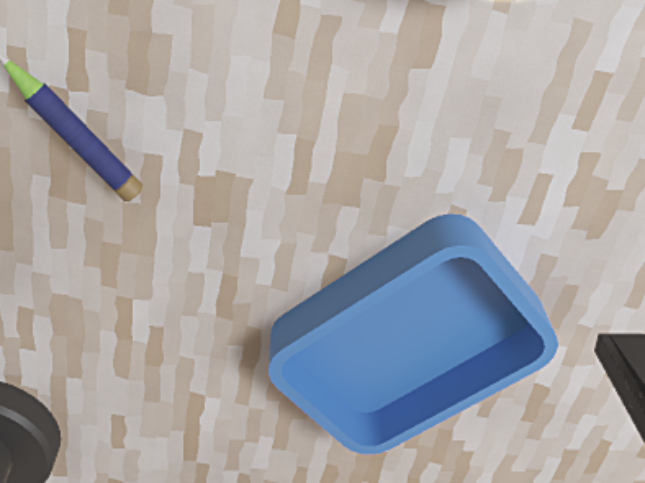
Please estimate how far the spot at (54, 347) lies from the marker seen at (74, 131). 147 mm
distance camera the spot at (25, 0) 310 mm
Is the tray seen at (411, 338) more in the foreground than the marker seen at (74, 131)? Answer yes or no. no
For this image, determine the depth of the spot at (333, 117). 346 mm
